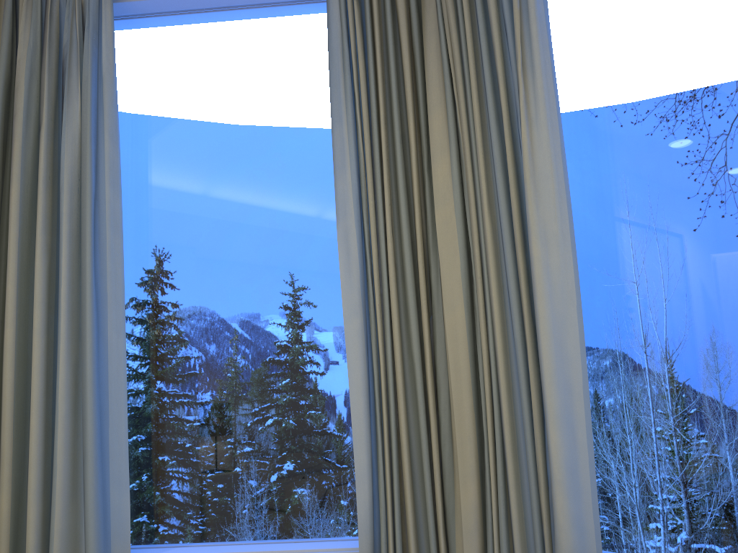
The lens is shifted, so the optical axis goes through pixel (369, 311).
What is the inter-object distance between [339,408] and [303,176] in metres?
0.62

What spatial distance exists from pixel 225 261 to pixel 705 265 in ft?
3.70

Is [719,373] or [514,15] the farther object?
[514,15]

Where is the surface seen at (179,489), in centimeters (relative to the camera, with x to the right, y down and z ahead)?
(-48, 45, 162)

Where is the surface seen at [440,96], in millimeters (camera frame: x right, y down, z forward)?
(173, -519, 1541)

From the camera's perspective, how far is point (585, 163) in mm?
1381

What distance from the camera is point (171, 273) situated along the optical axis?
1695mm

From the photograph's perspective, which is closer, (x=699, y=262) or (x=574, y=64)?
(x=699, y=262)

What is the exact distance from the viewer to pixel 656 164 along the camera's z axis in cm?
126

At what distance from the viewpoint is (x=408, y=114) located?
62.0 inches

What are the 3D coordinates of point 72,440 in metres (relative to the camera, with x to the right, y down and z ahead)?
(-0.70, 0.31, 1.51)

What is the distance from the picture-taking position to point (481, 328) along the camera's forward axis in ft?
4.64

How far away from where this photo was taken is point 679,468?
1.20 metres

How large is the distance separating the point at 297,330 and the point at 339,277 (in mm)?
176

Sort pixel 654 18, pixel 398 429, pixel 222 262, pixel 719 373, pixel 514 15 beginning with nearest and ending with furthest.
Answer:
pixel 719 373
pixel 654 18
pixel 514 15
pixel 398 429
pixel 222 262

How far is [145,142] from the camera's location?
1.75 meters

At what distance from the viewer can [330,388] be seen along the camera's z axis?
64.2 inches

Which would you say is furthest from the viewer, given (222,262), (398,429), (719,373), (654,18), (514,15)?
(222,262)

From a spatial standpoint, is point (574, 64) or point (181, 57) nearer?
point (574, 64)

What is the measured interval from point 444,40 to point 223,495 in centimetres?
125

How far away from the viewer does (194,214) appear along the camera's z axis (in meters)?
1.71

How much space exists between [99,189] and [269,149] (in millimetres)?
447

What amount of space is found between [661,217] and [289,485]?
105 centimetres
